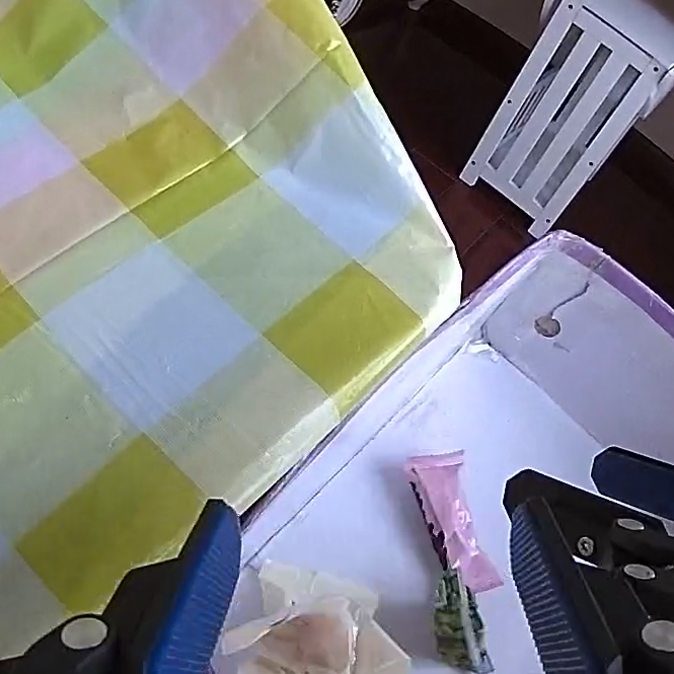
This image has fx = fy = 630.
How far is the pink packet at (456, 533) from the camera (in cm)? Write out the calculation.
Real size ≈ 8.4 cm
Edges: (432, 455), (475, 592)
Size in pixels = √((475 - 432)² + (592 - 455)²) = 144 px
Distance = focal length · real size / size in pixels = 630 · 8.4 / 144 = 36.8 cm
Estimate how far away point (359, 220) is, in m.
0.262
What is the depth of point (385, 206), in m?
0.265
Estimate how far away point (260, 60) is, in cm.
24.6
